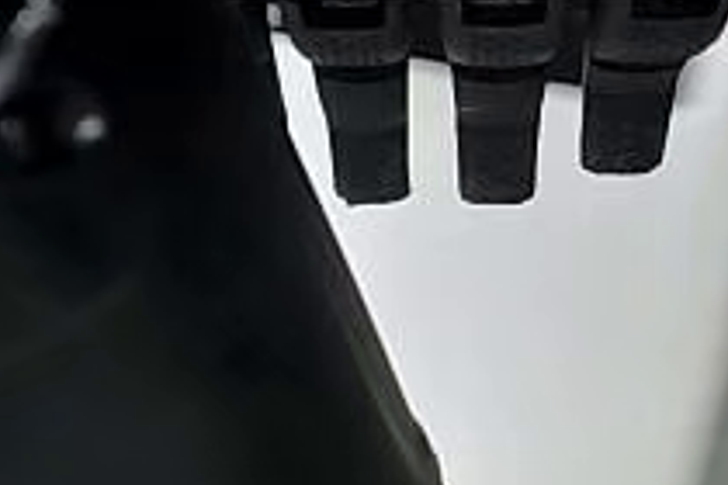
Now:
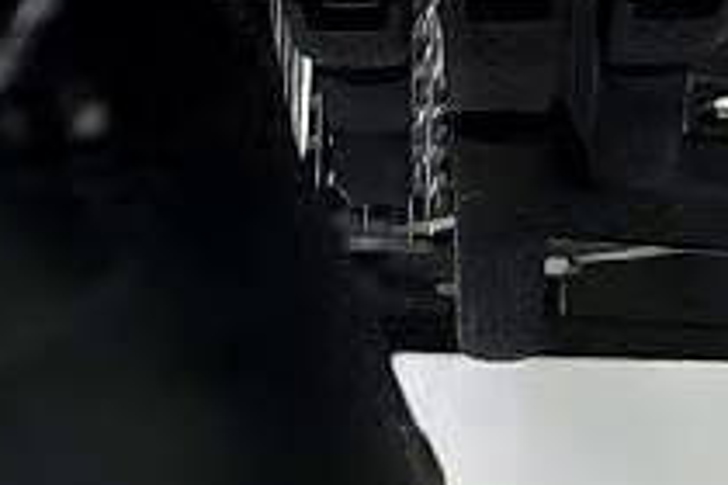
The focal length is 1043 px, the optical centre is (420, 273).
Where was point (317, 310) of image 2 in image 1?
on the gripper
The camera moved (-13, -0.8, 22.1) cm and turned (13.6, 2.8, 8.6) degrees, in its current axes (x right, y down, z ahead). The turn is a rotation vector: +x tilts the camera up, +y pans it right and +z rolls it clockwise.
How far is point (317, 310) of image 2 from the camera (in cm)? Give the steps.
Match in image 1: it moves with the camera, so can't triangulate
Estimated depth ≈ 5.6 cm
